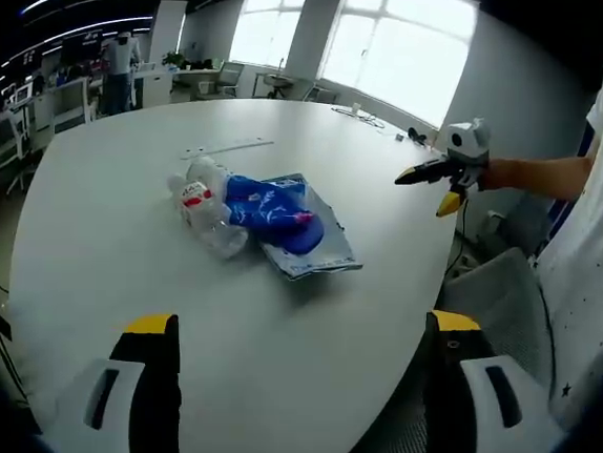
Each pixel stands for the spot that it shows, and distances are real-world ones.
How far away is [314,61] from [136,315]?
323.7 cm

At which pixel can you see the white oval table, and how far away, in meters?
(118, 264), 0.214 meters

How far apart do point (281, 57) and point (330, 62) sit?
3.267 ft

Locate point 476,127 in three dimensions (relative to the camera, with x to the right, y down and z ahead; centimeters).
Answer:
(29.6, -16.4, 25.8)

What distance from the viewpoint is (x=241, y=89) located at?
300.0 cm

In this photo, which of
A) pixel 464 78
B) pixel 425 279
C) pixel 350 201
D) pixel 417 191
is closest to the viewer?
pixel 425 279

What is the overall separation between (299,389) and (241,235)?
19.8cm

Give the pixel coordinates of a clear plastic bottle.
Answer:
(208, 207)

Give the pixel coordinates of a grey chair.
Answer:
[496, 295]

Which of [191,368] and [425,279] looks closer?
[191,368]

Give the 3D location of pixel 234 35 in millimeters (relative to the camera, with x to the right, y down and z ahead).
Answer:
(-1375, -3884, 3095)

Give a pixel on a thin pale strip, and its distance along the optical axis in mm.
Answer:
[228,148], 525 mm

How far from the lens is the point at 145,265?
23.1cm

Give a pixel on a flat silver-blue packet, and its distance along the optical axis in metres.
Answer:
[315, 251], 0.298 metres

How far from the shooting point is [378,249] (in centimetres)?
37.4

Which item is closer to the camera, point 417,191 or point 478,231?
point 417,191

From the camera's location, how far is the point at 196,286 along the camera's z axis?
0.778 feet

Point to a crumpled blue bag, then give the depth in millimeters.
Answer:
[267,207], 285 millimeters

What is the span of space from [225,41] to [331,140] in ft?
15.603

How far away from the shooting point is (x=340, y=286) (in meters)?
0.295

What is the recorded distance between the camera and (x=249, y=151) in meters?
0.537

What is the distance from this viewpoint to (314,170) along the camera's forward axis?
54.2 centimetres

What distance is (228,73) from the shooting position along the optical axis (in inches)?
97.83
